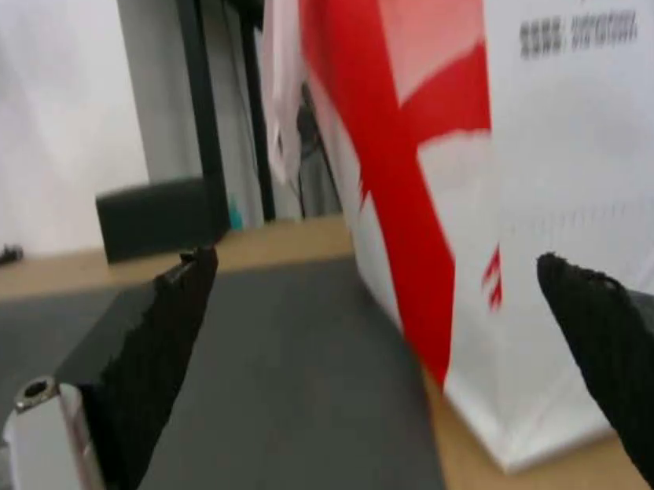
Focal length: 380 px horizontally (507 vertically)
distance the spot at pixel x=582, y=132 to the bag located at x=516, y=173: 39 millimeters
the bag located at x=516, y=173 z-depth: 183 millimeters
depth at the spot at pixel x=582, y=132: 185 millimeters
camera depth of the spot at pixel x=248, y=38: 1402 millimeters
the spot at pixel x=127, y=356 z-depth: 82 millimeters
